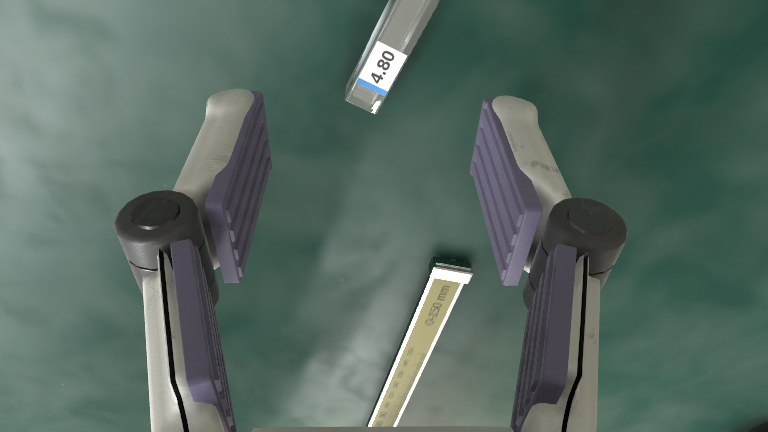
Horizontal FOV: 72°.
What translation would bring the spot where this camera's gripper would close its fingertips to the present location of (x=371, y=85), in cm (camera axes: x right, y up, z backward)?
(-0.2, 3.0, -4.5)

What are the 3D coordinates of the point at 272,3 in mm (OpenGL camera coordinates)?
(-37, 70, -176)

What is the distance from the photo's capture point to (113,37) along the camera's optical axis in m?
0.182

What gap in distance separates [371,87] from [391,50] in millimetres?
14

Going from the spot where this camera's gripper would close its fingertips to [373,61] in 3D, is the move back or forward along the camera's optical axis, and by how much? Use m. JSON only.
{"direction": "forward", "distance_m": 0.040}

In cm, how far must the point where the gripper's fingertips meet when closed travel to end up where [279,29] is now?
7.5

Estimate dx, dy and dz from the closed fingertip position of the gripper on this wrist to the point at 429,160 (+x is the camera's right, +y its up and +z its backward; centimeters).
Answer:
(2.1, 0.8, -7.8)

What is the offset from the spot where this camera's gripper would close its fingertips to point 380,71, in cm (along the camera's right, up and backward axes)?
(0.2, 3.4, -4.2)

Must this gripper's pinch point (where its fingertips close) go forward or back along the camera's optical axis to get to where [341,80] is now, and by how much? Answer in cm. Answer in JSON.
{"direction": "forward", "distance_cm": 5.7}

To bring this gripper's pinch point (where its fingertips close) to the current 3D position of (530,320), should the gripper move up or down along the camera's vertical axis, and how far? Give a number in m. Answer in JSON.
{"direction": "down", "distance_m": 0.035}

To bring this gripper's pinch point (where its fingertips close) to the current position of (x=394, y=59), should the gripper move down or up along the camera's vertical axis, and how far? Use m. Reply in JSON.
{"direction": "up", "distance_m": 0.037}

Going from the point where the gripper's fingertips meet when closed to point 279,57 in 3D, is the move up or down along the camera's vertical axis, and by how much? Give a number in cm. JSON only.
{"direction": "up", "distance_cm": 4.1}

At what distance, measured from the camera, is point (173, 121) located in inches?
7.94

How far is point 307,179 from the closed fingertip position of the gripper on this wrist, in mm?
88

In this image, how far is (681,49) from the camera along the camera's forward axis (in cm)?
18.8

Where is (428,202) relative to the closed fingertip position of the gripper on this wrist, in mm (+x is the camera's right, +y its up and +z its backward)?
(22, -9, -91)

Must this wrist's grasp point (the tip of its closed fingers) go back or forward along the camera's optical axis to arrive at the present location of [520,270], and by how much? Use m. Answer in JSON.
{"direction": "back", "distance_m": 0.018}

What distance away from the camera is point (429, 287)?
24.9 cm
